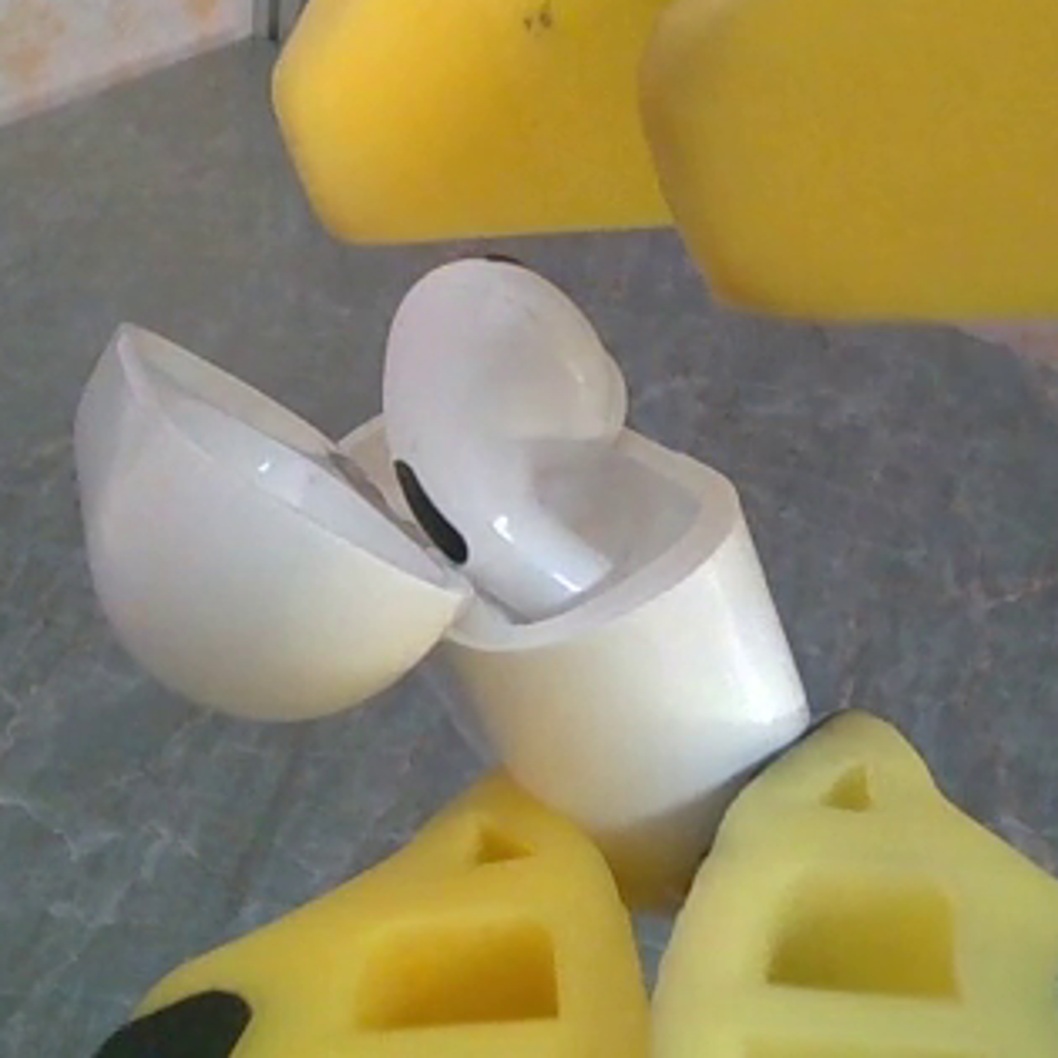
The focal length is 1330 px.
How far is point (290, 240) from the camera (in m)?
0.680
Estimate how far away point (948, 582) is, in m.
0.561
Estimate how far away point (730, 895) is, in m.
0.068
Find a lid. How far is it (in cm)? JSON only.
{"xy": [260, 576], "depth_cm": 7.0}
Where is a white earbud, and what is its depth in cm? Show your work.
Pixel: (505, 384)
Edges: (503, 263), (503, 606)
Apparent span = 606 - 263 = 343 px
Physical span: about 2.4 cm
Distance = focal length * physical span / apparent span = 1330 * 2.4 / 343 = 9.3 cm
